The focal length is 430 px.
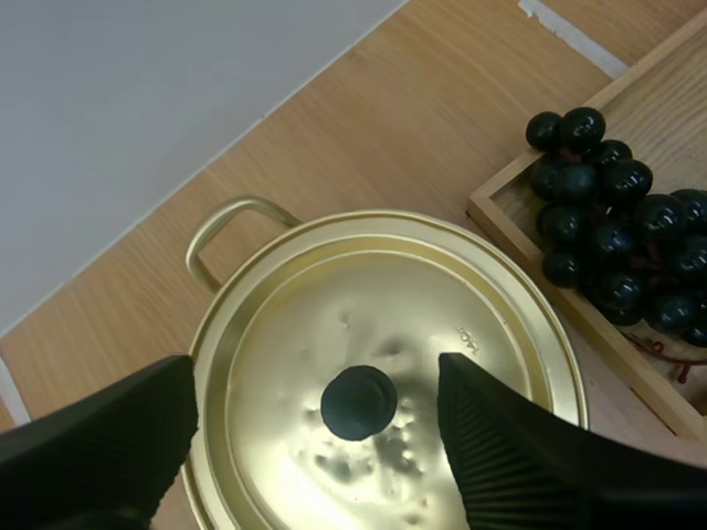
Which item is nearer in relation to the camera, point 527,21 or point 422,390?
point 422,390

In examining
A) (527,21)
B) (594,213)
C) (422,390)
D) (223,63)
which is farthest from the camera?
(527,21)

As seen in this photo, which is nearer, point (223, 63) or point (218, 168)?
point (223, 63)

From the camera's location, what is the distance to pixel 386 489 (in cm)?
17.1

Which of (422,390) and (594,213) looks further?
(594,213)

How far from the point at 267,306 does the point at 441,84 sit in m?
0.19

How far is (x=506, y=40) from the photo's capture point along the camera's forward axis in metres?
0.29

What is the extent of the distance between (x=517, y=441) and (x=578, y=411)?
115mm

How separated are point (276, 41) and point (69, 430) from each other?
0.26 m

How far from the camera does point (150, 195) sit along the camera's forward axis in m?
0.30

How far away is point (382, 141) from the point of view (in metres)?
0.29

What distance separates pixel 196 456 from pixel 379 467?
8.3cm

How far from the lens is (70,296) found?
1.018ft

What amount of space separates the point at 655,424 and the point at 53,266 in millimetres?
384

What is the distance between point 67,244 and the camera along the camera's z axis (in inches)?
11.34

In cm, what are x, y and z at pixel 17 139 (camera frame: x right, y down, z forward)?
(-17.4, -6.3, 21.5)

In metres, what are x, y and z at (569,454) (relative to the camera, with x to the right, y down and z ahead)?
(0.030, 0.027, 0.061)

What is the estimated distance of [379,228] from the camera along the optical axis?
0.646ft

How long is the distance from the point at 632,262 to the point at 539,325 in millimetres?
60

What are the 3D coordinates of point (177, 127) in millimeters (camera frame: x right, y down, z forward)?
(-117, -87, 271)

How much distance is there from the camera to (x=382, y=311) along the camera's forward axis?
19.1 centimetres

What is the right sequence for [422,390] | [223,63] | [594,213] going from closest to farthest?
1. [422,390]
2. [594,213]
3. [223,63]

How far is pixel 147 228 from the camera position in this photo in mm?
311
